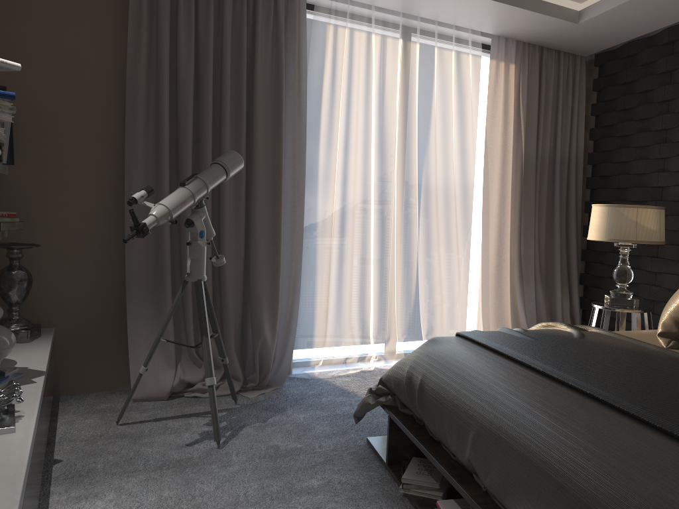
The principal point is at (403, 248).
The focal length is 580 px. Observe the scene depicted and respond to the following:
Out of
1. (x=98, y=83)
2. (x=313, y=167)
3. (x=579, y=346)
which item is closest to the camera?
(x=579, y=346)

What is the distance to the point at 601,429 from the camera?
1540 millimetres

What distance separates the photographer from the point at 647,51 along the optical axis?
4.20 meters

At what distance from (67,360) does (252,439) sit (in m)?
1.29

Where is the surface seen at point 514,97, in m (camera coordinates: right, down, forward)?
(0.87, -1.19, 4.60)

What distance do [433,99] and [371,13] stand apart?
0.72 meters

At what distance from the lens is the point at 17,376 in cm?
231

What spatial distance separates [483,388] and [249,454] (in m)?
1.24

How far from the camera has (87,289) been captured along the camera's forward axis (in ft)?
10.8

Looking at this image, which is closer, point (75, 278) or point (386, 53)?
point (75, 278)

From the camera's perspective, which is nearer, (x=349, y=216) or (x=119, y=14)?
(x=119, y=14)

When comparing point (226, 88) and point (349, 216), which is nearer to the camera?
point (226, 88)

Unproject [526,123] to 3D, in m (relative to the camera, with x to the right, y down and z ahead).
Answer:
(0.98, -0.99, 4.63)

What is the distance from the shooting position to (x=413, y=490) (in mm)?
2280

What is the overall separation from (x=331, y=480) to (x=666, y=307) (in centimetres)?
162

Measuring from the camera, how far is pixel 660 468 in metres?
1.34

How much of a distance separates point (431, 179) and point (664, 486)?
3168mm

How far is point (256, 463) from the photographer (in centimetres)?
254

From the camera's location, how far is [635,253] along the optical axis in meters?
4.26

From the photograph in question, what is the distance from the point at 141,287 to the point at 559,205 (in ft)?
10.3

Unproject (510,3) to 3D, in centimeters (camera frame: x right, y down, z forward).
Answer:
(70, -159, 378)

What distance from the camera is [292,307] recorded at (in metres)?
3.73

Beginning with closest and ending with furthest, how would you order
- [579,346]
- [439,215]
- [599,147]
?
[579,346]
[439,215]
[599,147]
